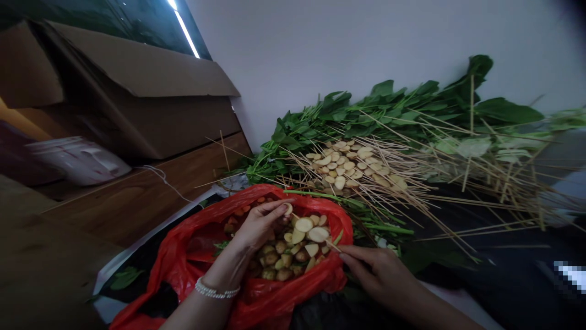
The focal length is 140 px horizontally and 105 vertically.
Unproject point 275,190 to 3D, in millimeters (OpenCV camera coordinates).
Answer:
(-62, 83, 385)

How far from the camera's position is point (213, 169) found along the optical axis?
51.3 centimetres

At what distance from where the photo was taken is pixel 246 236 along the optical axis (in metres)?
0.240

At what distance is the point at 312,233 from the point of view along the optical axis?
0.253 meters

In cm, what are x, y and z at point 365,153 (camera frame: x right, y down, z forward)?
(18.6, -5.1, 39.5)

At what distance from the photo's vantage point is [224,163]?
54.2 cm

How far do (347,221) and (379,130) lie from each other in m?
0.383

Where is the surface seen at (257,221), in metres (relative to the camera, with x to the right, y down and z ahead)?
(-0.075, 0.131, 0.260)

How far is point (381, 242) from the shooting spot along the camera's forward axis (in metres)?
0.294

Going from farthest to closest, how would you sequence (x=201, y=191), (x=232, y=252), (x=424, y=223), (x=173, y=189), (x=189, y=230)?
1. (x=201, y=191)
2. (x=173, y=189)
3. (x=424, y=223)
4. (x=189, y=230)
5. (x=232, y=252)

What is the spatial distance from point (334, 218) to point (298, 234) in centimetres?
8.7

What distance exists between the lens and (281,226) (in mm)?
326

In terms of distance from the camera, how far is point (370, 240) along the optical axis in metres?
0.291

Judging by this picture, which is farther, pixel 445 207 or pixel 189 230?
pixel 445 207

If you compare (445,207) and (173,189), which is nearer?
(445,207)

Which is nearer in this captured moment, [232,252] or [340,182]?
[232,252]

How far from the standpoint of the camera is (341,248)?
0.751ft

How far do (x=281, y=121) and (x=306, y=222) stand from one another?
0.387 m

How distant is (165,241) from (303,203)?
28.5 cm

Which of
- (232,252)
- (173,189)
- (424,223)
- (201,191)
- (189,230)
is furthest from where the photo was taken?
(201,191)

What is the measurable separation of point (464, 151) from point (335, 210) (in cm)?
39.6

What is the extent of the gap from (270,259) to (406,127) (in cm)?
56.9

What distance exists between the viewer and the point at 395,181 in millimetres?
346
